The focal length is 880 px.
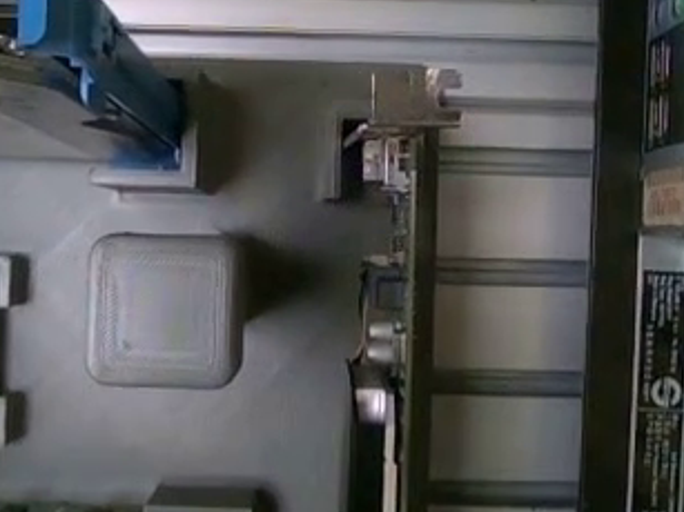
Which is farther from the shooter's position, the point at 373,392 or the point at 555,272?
the point at 555,272

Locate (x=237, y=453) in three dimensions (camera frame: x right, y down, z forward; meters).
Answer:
(-0.036, 0.068, 0.307)

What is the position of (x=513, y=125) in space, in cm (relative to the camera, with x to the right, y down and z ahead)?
(6.1, -4.7, 31.3)

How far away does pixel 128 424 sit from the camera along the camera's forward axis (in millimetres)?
306

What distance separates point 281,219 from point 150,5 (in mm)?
91

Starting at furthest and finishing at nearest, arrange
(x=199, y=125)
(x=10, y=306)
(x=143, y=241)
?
(x=10, y=306)
(x=199, y=125)
(x=143, y=241)

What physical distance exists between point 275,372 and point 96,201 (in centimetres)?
8.6

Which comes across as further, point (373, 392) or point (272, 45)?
point (272, 45)

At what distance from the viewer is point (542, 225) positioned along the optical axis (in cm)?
31.4

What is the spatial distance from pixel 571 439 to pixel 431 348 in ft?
0.201

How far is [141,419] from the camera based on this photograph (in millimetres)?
306

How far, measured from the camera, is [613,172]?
0.296m

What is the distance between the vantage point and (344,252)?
12.09 inches

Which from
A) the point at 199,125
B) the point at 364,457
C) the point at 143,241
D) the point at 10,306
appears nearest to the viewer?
the point at 143,241

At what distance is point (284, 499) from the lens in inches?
12.11

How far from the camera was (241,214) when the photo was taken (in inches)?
12.05

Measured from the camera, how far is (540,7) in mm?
312

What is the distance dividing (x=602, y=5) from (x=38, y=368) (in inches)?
9.09

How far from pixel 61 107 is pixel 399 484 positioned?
128 millimetres

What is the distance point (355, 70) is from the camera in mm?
306

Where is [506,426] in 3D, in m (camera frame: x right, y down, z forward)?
(0.059, 0.061, 0.315)

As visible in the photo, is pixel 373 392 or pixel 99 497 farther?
pixel 99 497

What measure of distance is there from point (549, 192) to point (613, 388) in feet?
0.234
